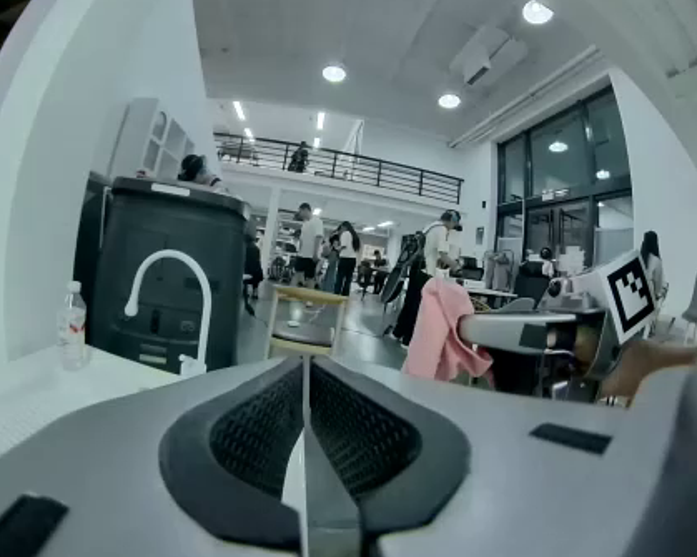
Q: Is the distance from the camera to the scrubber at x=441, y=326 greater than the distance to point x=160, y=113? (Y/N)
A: N.
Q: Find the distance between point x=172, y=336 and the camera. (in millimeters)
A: 752mm.
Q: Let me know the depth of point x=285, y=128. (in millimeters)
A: 5569mm.
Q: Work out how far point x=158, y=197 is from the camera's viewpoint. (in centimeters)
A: 65.1cm.
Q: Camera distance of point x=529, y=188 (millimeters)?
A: 5187mm.
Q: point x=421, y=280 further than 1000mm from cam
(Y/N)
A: Y.
